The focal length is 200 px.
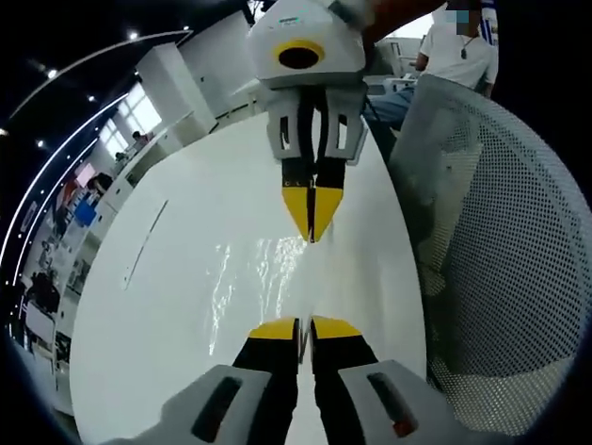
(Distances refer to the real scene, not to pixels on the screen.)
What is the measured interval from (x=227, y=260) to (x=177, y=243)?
164 mm

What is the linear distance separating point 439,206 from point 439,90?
0.150 meters

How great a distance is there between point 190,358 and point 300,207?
254mm

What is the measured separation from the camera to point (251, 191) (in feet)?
1.253

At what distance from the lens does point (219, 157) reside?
1.859ft

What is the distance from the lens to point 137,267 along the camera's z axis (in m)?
0.378

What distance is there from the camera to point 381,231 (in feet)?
0.773

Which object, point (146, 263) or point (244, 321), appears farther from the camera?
point (146, 263)

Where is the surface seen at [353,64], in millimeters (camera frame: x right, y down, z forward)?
(36, -102, 95)

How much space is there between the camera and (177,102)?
115.60 inches

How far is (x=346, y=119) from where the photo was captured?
14.1 centimetres

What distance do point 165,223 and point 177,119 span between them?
4.110 m

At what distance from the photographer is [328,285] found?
0.217m

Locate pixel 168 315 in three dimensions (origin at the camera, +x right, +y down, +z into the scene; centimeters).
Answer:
(-21.8, 15.6, 26.0)

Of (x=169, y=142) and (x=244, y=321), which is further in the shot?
(x=169, y=142)

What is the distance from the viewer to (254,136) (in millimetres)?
579

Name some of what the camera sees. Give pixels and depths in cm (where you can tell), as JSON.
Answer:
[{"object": "white mesh office chair", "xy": [493, 233]}, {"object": "long white table", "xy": [183, 280], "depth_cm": 29.7}]

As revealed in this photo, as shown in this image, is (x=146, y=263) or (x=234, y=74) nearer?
(x=146, y=263)
